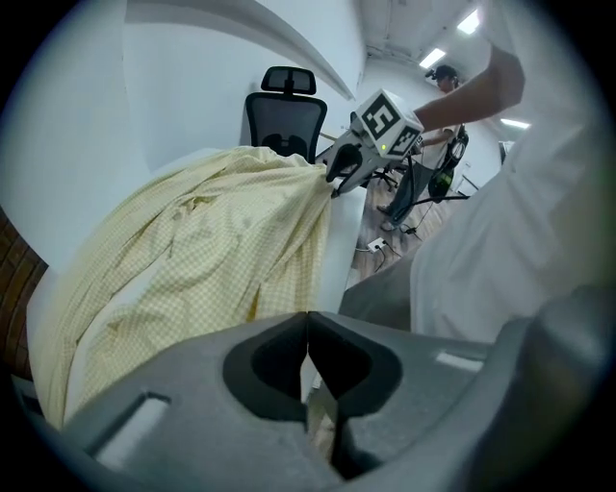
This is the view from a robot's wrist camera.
Depth-wise, of point (230, 211) and point (290, 282), the nearer is point (290, 282).
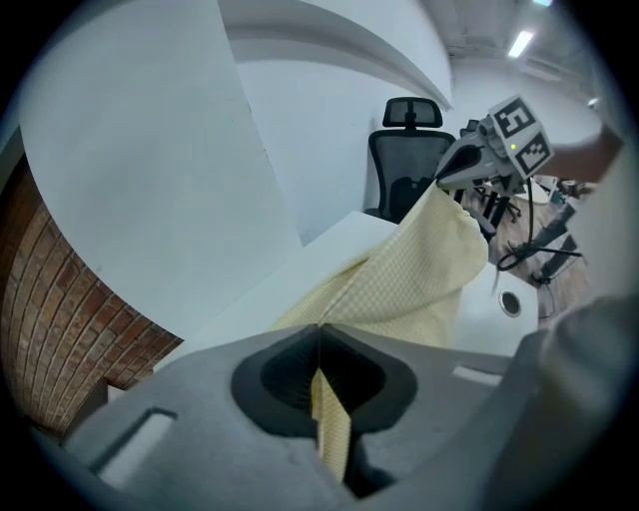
Depth-wise, of point (281, 261) and point (271, 224), the nearer is point (271, 224).
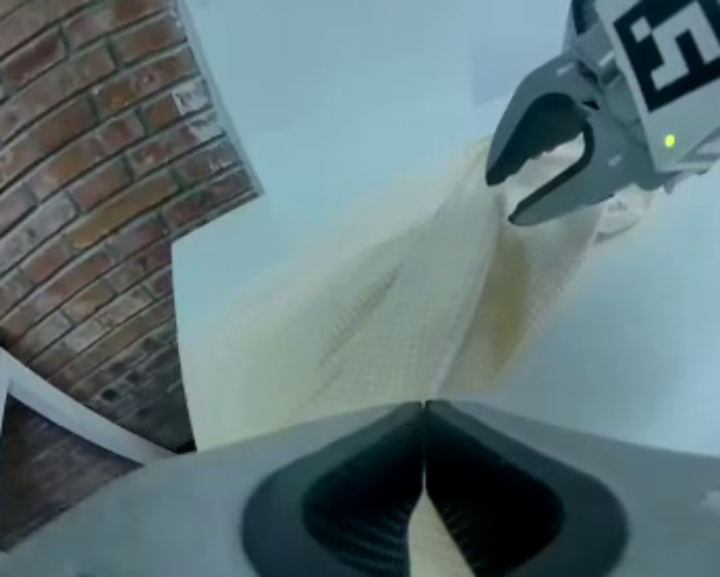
Depth-wise, of point (623, 422) and point (245, 40), the nearer is point (623, 422).
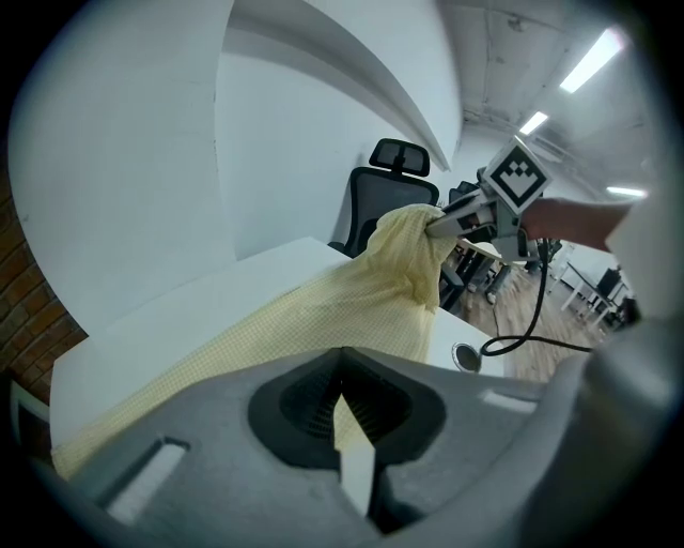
Depth-wise, of point (419, 373) and point (270, 344), the nearer is point (419, 373).
